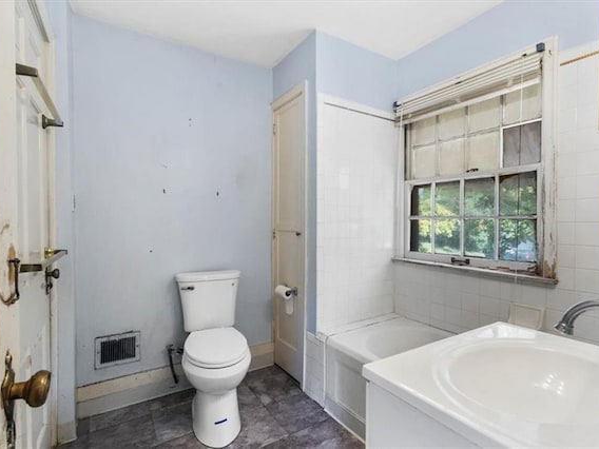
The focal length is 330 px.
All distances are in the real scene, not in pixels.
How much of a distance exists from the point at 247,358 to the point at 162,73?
1.92 meters

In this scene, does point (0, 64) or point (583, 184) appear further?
point (583, 184)

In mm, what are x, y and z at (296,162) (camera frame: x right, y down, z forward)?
(-18, -442, 2333)

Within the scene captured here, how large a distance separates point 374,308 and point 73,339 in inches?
74.4

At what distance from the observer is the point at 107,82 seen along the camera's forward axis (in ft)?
6.72

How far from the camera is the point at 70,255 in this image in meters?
1.75

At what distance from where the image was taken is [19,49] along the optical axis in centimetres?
114

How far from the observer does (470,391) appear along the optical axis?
3.29ft

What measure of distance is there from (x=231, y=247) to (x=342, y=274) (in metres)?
0.85

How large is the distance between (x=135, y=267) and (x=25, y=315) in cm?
101

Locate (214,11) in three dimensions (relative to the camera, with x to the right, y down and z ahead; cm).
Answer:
(-50, -127, 195)

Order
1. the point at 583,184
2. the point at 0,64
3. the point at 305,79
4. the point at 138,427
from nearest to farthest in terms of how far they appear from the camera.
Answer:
the point at 0,64 < the point at 583,184 < the point at 138,427 < the point at 305,79

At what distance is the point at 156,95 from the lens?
2.19 m

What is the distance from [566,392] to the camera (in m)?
0.98

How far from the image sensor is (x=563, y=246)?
1617 millimetres

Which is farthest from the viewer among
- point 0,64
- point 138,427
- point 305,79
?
point 305,79

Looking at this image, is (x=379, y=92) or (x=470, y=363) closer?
(x=470, y=363)

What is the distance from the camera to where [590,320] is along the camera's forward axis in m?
1.52

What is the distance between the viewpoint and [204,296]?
214 cm

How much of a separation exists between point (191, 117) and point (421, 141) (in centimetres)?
168

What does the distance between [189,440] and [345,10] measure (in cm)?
258

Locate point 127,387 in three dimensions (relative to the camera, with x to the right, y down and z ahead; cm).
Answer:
(-109, 103, 210)
